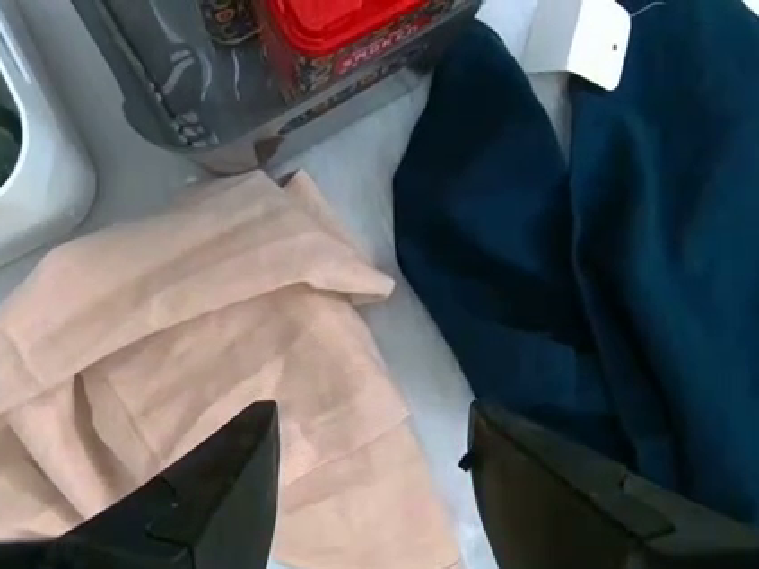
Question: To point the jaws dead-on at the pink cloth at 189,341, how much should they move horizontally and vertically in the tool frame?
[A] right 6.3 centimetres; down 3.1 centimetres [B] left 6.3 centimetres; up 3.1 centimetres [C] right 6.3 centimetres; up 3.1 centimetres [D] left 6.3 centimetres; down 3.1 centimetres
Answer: D

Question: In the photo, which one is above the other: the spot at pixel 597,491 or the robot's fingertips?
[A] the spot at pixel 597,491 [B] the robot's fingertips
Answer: B

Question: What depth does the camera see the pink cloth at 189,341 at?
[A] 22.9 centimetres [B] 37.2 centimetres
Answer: A

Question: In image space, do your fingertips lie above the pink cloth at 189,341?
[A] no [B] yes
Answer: A

